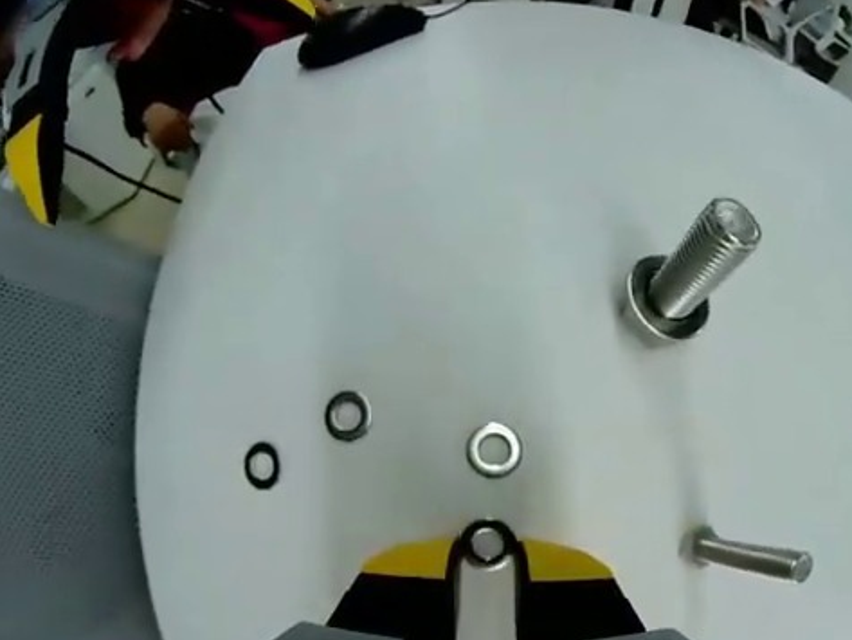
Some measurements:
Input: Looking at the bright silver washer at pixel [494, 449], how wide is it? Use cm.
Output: 2.0
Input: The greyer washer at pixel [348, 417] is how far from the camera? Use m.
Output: 0.138
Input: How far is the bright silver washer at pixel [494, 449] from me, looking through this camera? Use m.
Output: 0.133
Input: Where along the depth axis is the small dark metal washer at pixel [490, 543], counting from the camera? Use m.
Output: 0.124
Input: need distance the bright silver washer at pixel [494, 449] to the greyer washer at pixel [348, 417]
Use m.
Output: 0.055
